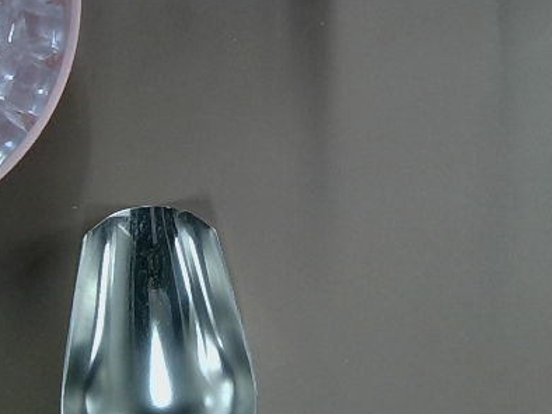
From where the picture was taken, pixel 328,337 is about 380 millimeters away.
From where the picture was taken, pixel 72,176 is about 347 millimeters away.
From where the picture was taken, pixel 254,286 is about 370 millimeters away.
